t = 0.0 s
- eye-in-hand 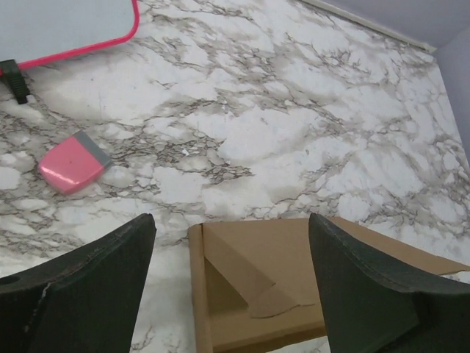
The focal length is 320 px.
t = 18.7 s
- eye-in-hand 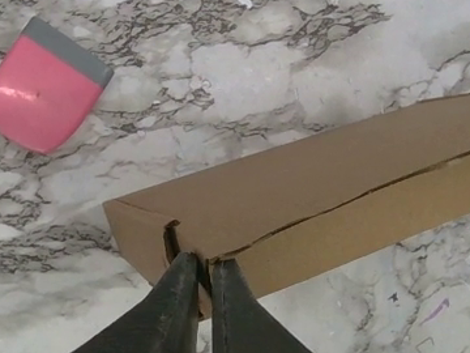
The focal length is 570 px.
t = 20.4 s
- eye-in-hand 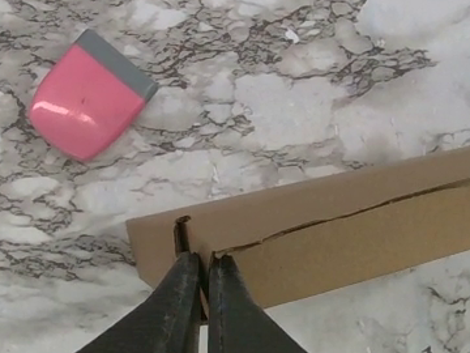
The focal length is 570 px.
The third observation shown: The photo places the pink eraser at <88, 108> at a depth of 0.26 m.
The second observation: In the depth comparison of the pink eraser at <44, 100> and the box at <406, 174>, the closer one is the box.
